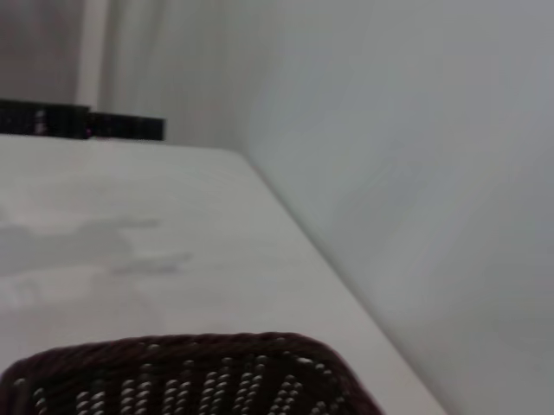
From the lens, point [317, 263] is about 22.8in away.
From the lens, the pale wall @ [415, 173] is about 19.4in away.
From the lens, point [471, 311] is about 17.5in away.
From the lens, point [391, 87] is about 20.4in away.
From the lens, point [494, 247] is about 16.8in away.
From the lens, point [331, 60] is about 23.4in away.
